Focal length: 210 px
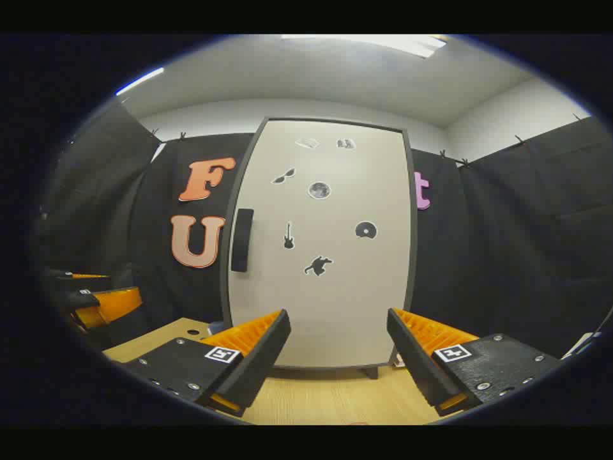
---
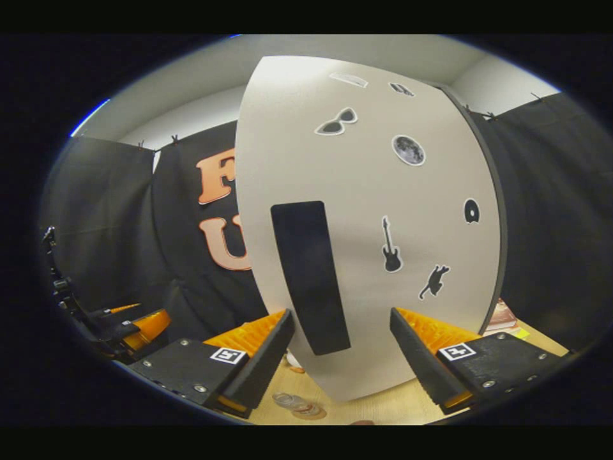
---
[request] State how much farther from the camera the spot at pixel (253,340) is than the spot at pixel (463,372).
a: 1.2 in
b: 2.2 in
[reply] b
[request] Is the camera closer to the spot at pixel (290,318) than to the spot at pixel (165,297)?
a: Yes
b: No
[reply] a
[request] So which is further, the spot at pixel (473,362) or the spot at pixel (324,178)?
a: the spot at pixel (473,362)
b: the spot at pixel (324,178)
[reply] b
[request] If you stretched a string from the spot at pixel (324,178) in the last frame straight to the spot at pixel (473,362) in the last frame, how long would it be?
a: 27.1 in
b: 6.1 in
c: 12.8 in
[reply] b
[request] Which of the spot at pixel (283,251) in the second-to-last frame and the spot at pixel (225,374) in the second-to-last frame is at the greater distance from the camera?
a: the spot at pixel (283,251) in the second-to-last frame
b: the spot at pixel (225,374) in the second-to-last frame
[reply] a
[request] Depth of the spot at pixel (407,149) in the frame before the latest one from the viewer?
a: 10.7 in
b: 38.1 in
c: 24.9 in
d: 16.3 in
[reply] d
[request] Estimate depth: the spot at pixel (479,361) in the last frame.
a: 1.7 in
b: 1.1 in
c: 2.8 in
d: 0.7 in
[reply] a
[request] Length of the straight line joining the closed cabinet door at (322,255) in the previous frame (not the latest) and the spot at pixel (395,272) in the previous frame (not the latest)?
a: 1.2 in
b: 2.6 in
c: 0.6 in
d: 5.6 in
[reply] d
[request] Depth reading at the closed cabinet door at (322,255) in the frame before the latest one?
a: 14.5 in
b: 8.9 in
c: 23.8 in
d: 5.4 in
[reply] a
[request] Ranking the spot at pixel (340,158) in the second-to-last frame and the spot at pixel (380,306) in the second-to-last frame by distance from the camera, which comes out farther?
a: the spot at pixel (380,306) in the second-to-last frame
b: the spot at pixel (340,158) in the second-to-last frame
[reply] b
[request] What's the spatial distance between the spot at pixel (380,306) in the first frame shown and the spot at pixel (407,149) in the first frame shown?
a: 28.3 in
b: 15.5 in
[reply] b
